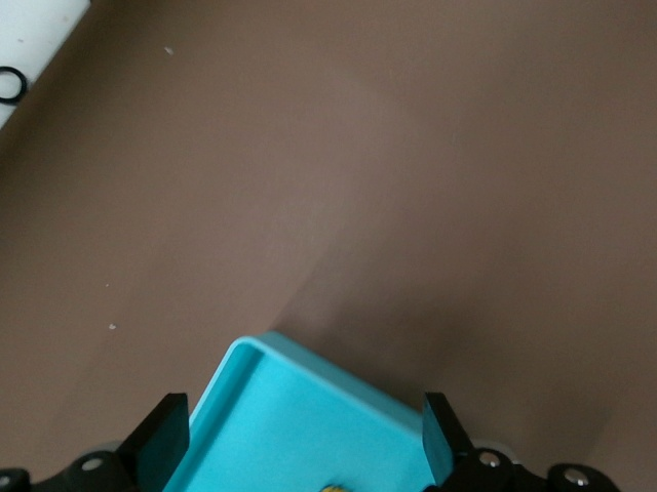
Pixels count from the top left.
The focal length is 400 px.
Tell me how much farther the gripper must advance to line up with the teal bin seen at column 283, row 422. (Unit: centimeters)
22.3 centimetres
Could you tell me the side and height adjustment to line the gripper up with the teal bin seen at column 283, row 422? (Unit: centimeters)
3.8 centimetres left, 13.1 centimetres down
